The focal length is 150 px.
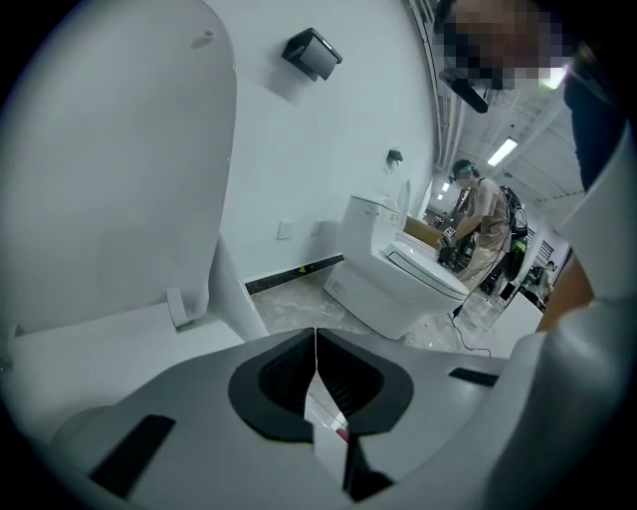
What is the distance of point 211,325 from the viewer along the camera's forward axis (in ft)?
0.416

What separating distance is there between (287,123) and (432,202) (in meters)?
5.730

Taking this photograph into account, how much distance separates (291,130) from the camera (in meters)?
0.454

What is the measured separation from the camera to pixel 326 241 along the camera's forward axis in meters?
1.015

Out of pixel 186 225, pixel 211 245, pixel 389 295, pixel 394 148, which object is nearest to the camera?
pixel 186 225

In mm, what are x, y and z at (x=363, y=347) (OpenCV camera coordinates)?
(27, 51, 74)

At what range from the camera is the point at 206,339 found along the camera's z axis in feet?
0.376

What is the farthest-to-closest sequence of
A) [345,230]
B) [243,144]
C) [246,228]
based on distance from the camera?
[345,230], [246,228], [243,144]

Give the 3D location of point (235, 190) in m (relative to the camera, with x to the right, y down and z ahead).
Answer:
(-0.267, -0.217, 0.447)

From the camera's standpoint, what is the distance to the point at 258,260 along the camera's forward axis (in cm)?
66.8

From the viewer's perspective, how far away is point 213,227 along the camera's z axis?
5.27 inches

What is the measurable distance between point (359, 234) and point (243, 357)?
2.297 ft

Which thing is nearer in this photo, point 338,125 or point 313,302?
point 338,125

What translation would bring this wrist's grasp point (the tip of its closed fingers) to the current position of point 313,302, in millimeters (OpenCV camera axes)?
(-20, 210, 710)

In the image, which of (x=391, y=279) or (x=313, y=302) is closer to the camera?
(x=391, y=279)

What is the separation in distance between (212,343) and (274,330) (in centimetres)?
55.9

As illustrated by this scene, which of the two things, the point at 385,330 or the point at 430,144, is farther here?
the point at 430,144

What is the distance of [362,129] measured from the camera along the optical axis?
2.305 ft

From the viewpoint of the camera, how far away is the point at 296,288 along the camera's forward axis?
0.879m

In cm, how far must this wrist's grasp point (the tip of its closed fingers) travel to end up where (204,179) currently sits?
16.8

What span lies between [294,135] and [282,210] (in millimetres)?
305

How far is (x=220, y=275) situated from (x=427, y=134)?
9.795 feet

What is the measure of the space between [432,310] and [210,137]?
31.91 inches

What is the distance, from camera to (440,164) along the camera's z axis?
3.143 meters

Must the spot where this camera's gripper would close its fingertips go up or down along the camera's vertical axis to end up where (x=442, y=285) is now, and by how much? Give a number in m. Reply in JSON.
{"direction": "down", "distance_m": 0.061}

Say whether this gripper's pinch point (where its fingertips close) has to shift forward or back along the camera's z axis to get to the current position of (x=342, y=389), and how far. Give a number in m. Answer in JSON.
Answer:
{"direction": "back", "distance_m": 0.036}

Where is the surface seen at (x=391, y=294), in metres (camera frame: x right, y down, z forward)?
(0.362, 0.185, 0.656)
